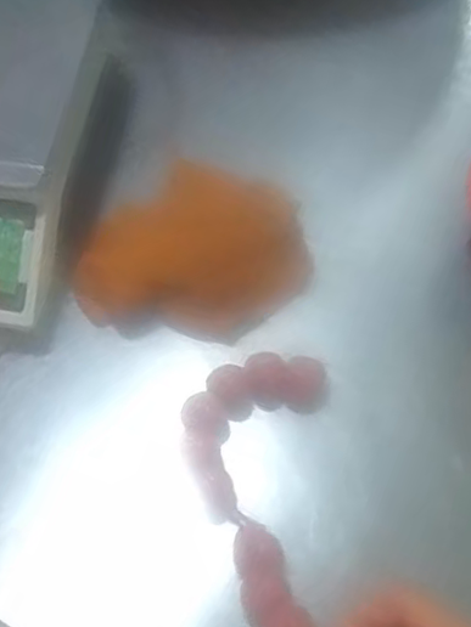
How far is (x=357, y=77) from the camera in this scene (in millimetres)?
809

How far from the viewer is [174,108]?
75.1 cm

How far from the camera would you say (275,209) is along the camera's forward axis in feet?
2.113

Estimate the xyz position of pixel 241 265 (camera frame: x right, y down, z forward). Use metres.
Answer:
(0.004, -0.036, 0.629)

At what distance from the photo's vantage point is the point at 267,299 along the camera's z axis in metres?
0.627

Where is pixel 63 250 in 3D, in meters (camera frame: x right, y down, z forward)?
(-0.148, -0.049, 0.631)

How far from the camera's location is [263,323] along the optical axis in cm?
62.2

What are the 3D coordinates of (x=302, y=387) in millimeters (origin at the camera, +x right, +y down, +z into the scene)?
(52, 60, 568)

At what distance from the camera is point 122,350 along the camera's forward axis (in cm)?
60.6

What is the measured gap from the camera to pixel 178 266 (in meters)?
0.622

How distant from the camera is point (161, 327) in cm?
61.3

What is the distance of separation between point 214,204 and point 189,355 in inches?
5.10

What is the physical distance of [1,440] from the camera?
1.871 ft

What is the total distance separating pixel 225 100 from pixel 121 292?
0.265 metres
